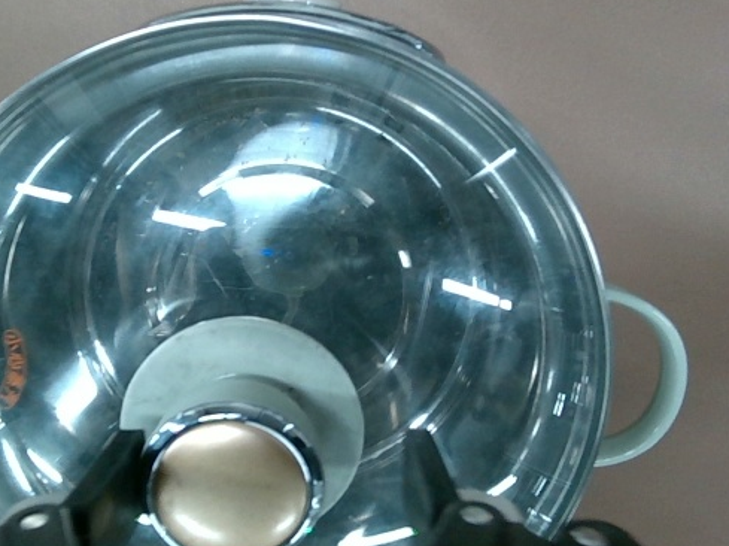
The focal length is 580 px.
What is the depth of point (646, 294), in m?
0.328
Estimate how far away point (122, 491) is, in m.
0.136
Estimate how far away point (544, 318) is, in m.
0.193
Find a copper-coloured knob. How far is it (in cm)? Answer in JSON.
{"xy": [230, 488], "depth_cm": 14.0}
